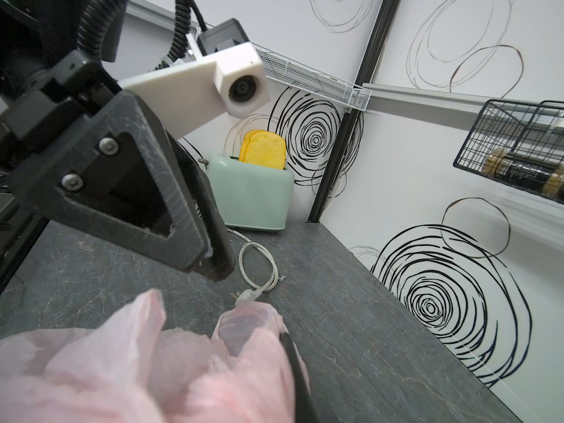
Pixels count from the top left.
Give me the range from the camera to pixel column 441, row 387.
39.4 cm
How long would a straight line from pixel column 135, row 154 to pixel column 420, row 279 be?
64.1 cm
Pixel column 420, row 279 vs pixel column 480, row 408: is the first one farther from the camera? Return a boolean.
True
